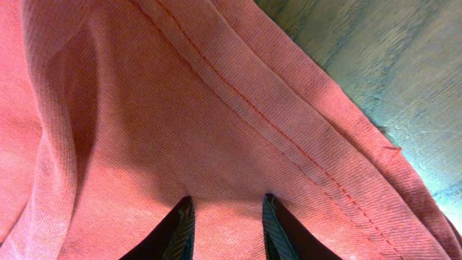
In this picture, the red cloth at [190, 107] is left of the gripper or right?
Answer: left
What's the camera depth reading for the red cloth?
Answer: around 84 millimeters
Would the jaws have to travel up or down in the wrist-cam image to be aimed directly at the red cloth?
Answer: up
